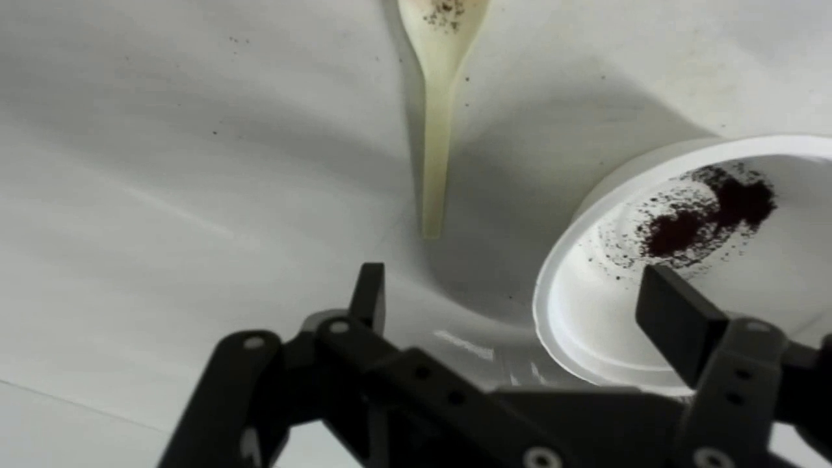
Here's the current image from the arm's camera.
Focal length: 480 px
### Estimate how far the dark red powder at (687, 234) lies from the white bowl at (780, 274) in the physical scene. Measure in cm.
4.8 centimeters

